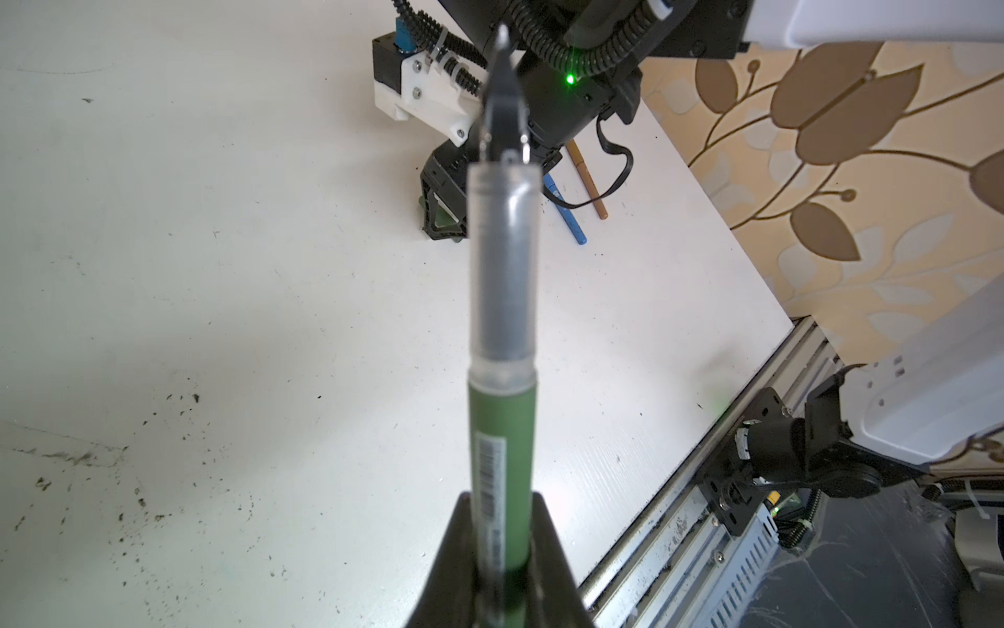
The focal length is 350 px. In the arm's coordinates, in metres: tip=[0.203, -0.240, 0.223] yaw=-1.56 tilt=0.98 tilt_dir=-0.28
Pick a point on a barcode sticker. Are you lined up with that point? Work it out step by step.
Barcode sticker: at (489, 446)
Spot straight below the gripper: (389, 504)
Offset right in the image ≈ -0.019 m, after correcting for the viewing angle (in raw pixels, the point is right of the landing spot)
Offset up in the image ≈ 0.012 m
Image right, in the arm's axes = (cos(yaw), sin(yaw)) = (cos(-1.56), sin(-1.56)) = (0.011, -1.000)
Image up, in the arm's axes = (-sin(yaw), cos(yaw)) = (1.000, 0.011)
Move = offset right * image right + offset up * image up = -0.019 * (0.011, -1.000) + 0.012 * (1.000, 0.011) = (0.012, 0.019) m
Goal = tip + move = (0.203, -0.240) + (0.012, 0.019) = (0.215, -0.221) m
Length of the move = sqrt(0.012^2 + 0.019^2) = 0.022 m
Lined up (within 0.02 m)? 0.022 >= 0.02, so no
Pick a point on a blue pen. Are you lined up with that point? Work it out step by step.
Blue pen: at (570, 219)
Spot straight below the gripper: (389, 504)
Offset right in the image ≈ 0.179 m
Offset up in the image ≈ 0.296 m
Image right, in the arm's axes = (cos(yaw), sin(yaw)) = (cos(-1.56), sin(-1.56)) = (0.011, -1.000)
Image up, in the arm's axes = (-sin(yaw), cos(yaw)) = (1.000, 0.011)
Move = offset right * image right + offset up * image up = 0.179 * (0.011, -1.000) + 0.296 * (1.000, 0.011) = (0.298, -0.176) m
Goal = tip + move = (0.203, -0.240) + (0.298, -0.176) = (0.501, -0.416) m
Length of the move = sqrt(0.298^2 + (-0.176)^2) = 0.346 m
Lined up (within 0.02 m)? 0.346 >= 0.02, so no
